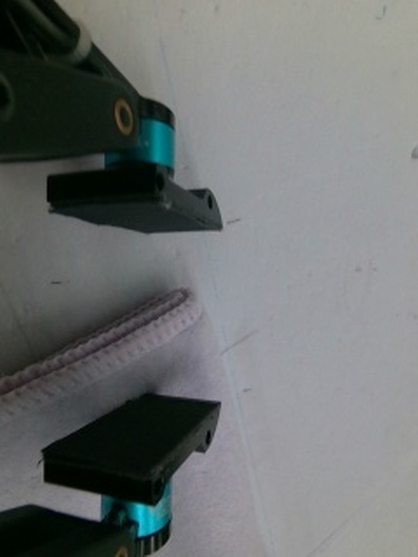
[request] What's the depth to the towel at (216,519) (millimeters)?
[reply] 149 mm
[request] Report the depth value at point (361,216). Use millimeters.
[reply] 158 mm
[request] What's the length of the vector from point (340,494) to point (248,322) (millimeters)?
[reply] 132 mm
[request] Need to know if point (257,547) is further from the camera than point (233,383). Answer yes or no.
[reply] Yes
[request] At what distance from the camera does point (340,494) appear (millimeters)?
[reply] 202 mm
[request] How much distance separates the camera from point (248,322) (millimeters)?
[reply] 137 mm
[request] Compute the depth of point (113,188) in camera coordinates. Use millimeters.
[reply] 67 mm
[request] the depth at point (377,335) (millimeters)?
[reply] 184 mm
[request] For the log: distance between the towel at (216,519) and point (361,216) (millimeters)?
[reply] 136 mm
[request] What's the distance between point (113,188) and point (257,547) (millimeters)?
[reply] 178 mm
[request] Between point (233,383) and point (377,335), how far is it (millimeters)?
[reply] 86 mm
